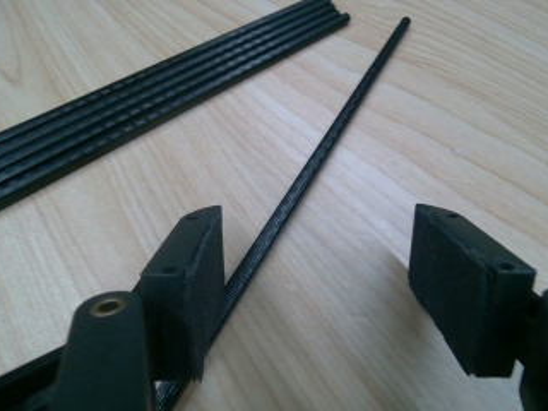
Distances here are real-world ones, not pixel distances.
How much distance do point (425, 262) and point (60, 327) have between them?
0.10 metres

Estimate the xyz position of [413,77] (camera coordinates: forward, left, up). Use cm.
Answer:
(14.7, -5.6, 5.1)

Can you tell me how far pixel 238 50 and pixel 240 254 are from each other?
0.09 meters

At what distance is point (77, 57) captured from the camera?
0.16m

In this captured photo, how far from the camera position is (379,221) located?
0.12 m

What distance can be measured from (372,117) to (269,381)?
9.7 centimetres

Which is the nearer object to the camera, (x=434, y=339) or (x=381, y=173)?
(x=434, y=339)

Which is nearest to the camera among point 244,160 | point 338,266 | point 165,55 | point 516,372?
point 516,372

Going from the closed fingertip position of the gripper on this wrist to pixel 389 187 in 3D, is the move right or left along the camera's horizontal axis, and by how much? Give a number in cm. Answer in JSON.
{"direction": "right", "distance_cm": 2.6}

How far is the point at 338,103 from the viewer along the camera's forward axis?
14.1cm

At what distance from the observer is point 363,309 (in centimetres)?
10.2

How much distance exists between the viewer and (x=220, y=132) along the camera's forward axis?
13.5 cm

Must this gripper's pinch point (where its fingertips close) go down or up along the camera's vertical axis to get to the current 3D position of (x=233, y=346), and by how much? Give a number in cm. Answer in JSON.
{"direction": "down", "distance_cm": 2.9}

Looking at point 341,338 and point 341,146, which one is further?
point 341,146

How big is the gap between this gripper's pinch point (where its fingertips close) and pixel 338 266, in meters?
0.01

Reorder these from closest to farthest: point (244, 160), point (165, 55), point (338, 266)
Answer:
point (338, 266)
point (244, 160)
point (165, 55)

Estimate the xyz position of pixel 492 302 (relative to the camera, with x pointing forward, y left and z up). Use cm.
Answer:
(6.4, -3.8, -1.7)

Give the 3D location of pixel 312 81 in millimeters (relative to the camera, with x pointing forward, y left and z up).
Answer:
(148, -15, 50)

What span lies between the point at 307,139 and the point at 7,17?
0.502 feet

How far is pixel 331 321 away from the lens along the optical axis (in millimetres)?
101

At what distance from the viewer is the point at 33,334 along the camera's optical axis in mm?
102

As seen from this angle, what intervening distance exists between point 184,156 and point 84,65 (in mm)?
67

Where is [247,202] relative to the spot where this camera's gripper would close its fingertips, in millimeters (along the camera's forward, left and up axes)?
(8, 21, 9)

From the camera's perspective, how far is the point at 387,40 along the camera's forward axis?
0.16 metres

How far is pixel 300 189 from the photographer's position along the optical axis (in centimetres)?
12.1

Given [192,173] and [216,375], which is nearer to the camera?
[216,375]

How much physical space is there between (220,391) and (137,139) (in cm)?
8.9
